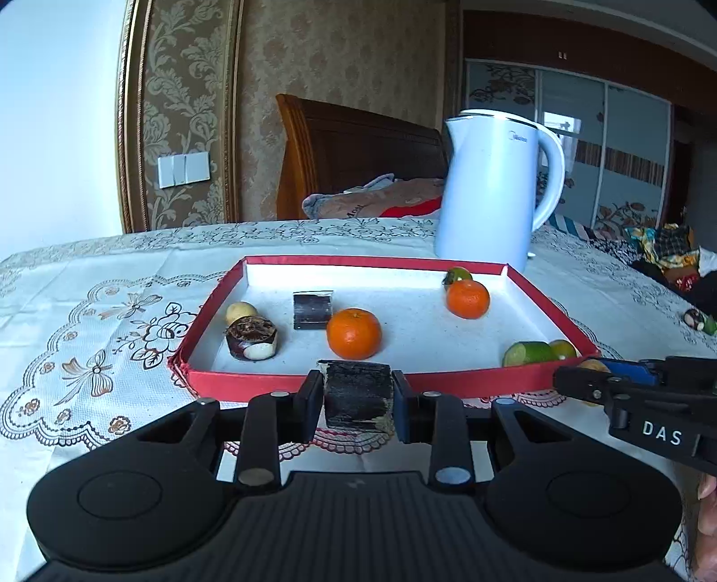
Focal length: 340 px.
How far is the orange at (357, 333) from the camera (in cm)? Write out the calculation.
Real size ≈ 4.1 cm
Opposite edges: (326, 333), (381, 333)
Apparent size = 381 - 326 = 55 px
Depth = focal length · real size / apparent size = 340 · 4.1 / 55 = 25.3 cm
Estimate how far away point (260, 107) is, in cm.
105.0
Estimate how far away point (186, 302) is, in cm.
32.7
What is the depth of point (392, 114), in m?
1.843
